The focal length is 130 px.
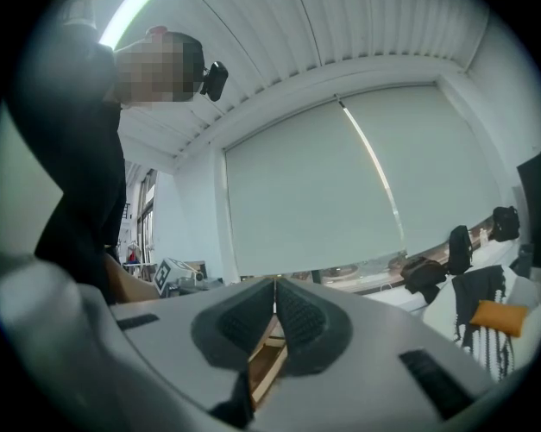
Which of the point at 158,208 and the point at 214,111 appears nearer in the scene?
the point at 214,111

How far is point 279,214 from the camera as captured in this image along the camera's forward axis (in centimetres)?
133.5

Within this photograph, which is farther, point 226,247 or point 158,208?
point 158,208

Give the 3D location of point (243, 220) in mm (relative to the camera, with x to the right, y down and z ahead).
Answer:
(-316, 52, 1528)

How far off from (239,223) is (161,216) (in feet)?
6.69

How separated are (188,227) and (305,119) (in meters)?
2.13

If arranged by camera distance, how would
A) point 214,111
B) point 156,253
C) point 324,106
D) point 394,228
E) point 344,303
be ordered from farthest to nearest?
point 156,253
point 214,111
point 324,106
point 394,228
point 344,303

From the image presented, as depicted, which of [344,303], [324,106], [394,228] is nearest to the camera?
[344,303]

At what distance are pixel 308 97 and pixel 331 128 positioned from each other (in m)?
0.52

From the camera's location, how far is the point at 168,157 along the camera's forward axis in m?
1.96

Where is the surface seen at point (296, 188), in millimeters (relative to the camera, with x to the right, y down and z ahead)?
(260, -279, 1279)

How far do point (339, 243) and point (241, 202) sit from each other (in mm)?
1174

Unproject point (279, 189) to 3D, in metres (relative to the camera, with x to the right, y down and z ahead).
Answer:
(0.100, -0.284, 1.359)

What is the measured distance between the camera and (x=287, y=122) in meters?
1.41

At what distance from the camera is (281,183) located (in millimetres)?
1358

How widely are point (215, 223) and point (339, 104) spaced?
2053 millimetres

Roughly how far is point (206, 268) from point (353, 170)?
1.95 metres

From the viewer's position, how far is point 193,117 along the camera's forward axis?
141.6cm

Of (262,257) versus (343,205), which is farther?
(262,257)

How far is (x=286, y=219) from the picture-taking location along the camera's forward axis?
129.6cm

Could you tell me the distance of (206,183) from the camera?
5.363ft

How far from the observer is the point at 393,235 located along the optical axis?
2.770ft

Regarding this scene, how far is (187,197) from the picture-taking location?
6.027ft
